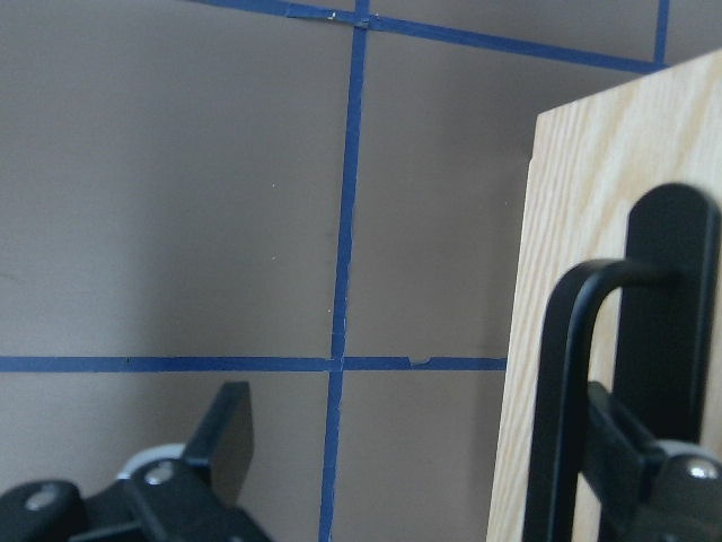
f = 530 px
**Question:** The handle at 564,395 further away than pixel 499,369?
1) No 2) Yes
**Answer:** 1

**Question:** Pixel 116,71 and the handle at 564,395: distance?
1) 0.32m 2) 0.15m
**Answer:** 1

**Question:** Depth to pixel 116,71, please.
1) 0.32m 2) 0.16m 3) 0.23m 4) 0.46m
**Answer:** 1

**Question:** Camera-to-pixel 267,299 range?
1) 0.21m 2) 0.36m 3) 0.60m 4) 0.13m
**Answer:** 2

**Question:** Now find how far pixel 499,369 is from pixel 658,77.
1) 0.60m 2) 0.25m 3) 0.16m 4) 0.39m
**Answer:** 2

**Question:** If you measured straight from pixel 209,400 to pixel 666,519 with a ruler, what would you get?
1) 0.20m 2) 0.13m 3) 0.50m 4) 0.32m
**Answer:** 4

